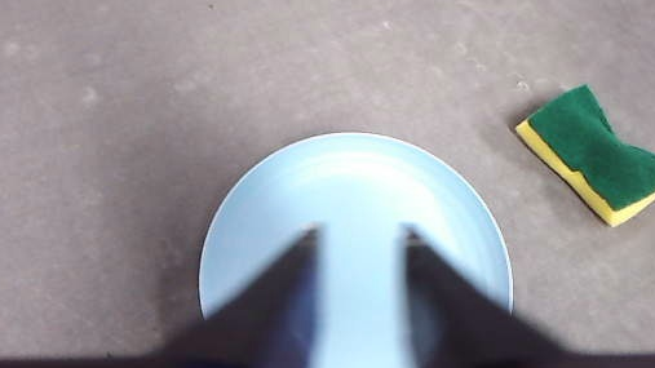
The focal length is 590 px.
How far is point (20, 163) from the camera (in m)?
0.422
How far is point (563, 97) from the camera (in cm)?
47.2
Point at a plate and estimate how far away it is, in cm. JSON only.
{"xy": [352, 182], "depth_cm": 43.7}
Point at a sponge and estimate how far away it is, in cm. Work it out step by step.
Pixel: (598, 153)
Edge pixels: (548, 102), (650, 203)
Size in the image = √((650 − 548)² + (203 − 102)²) = 144 px
True size ≈ 10.5 cm
Distance = focal length × true size ÷ size in the image = 590 × 10.5 ÷ 144 = 43.0 cm
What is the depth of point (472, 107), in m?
0.501
